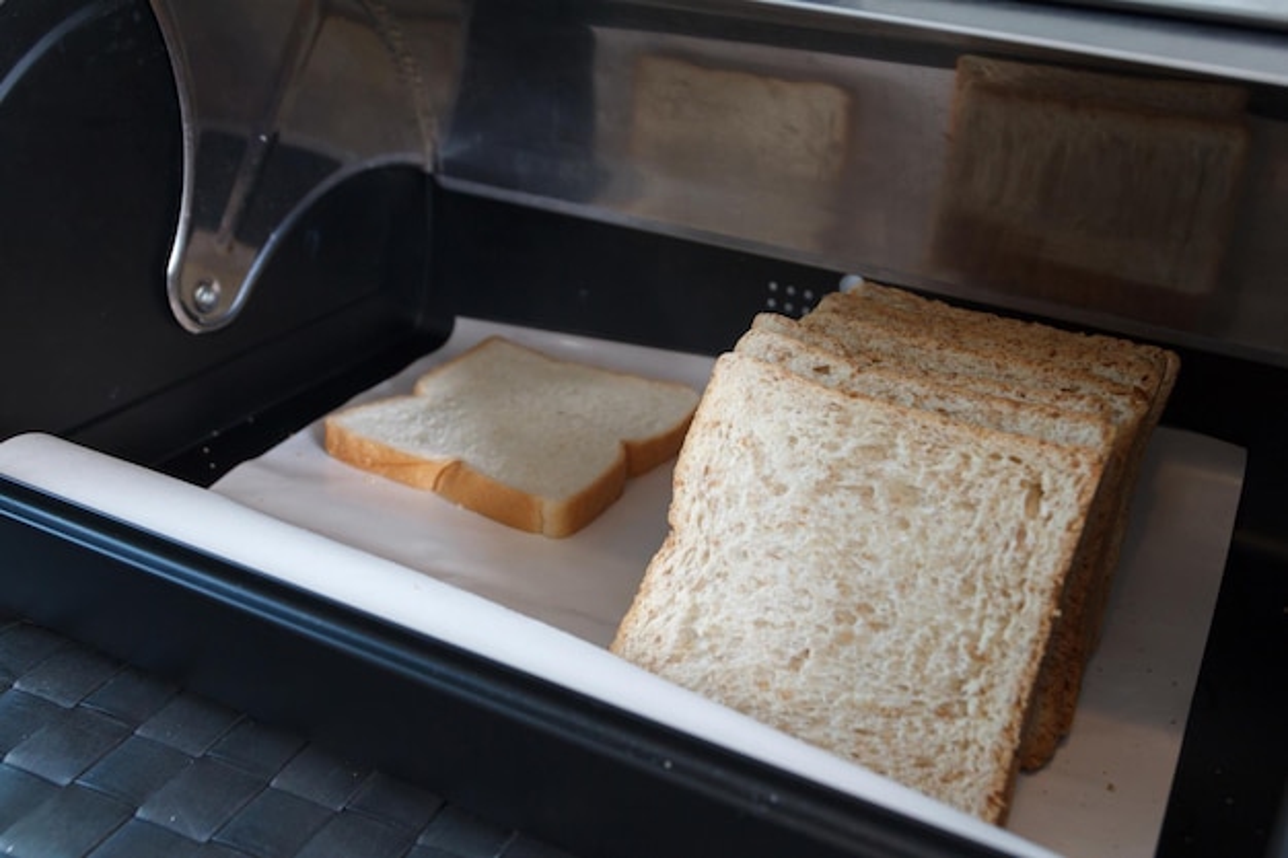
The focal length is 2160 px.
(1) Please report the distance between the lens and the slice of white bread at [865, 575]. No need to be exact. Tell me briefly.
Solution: It's about 23 inches away.
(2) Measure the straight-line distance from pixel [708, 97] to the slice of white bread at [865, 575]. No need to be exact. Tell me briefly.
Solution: I'd say 7 inches.
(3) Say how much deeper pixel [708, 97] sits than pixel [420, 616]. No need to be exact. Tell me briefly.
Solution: It's 5 inches deeper.
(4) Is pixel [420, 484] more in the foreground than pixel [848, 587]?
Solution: No.
